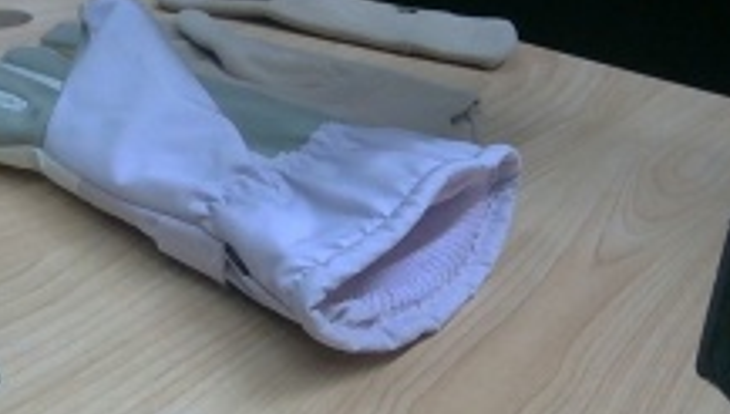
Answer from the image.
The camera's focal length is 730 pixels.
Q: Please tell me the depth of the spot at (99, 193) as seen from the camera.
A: 232 millimetres
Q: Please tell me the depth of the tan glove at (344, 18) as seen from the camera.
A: 484 millimetres
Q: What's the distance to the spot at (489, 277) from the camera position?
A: 250 millimetres
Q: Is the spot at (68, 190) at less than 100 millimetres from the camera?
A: No
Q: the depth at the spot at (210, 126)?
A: 242 millimetres
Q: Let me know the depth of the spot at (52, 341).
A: 191 millimetres
